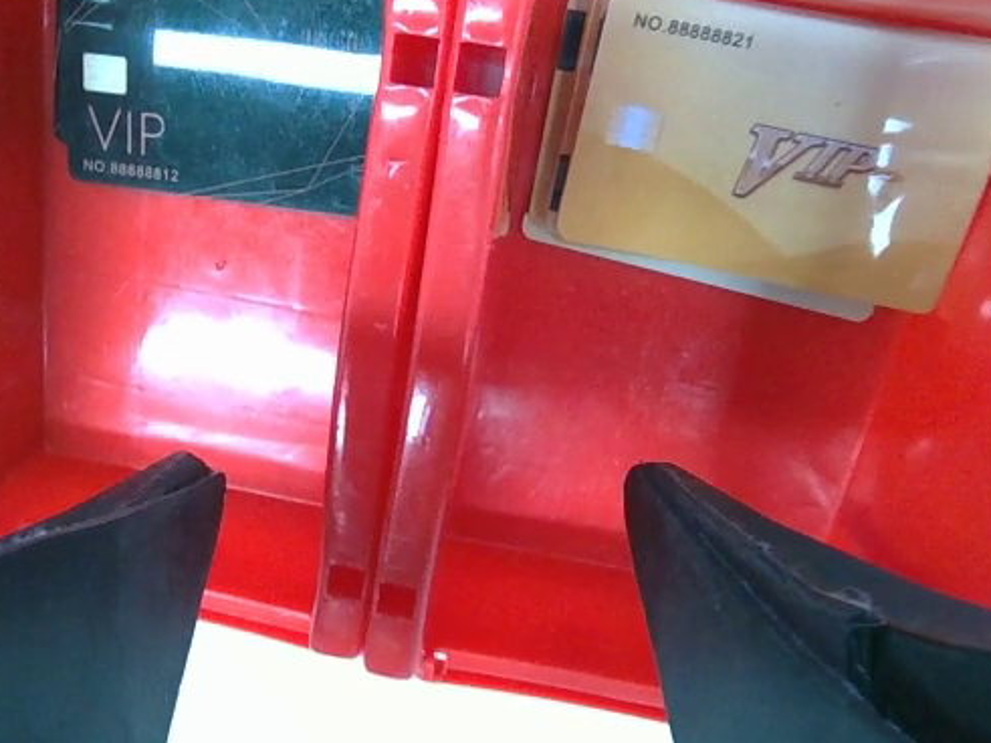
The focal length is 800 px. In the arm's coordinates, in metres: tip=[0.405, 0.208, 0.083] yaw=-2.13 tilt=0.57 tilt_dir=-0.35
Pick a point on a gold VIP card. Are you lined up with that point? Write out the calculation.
Gold VIP card: at (782, 164)
Going straight down, the gripper lands at: (419, 466)
Offset right in the picture ≈ 0.071 m
Offset up in the picture ≈ 0.055 m
Picture right, in the arm's axes = (cos(yaw), sin(yaw)) = (cos(-2.13), sin(-2.13)) = (-0.531, -0.848)
Picture up, in the arm's axes = (-sin(yaw), cos(yaw)) = (0.848, -0.531)
Move = offset right · picture right + offset up · picture up = 0.071 · (-0.531, -0.848) + 0.055 · (0.848, -0.531) = (0.009, -0.089) m
New position = tip + move = (0.405, 0.208) + (0.009, -0.089) = (0.414, 0.119) m
Distance to move = √(0.009² + (-0.089)²) = 0.089 m
Lined up (within 0.02 m)? 0.089 ≥ 0.02, so no
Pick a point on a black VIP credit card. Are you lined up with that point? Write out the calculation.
Black VIP credit card: at (218, 85)
Going straight down, the gripper lands at: (419, 466)
Offset right in the picture ≈ -0.056 m
Offset up in the picture ≈ 0.070 m
Picture right, in the arm's axes = (cos(yaw), sin(yaw)) = (cos(-2.13), sin(-2.13)) = (-0.531, -0.848)
Picture up, in the arm's axes = (-sin(yaw), cos(yaw)) = (0.848, -0.531)
Move = offset right · picture right + offset up · picture up = -0.056 · (-0.531, -0.848) + 0.070 · (0.848, -0.531) = (0.089, 0.010) m
New position = tip + move = (0.405, 0.208) + (0.089, 0.010) = (0.494, 0.218) m
Distance to move = √(0.089² + 0.010²) = 0.090 m
Lined up (within 0.02 m)? 0.090 ≥ 0.02, so no
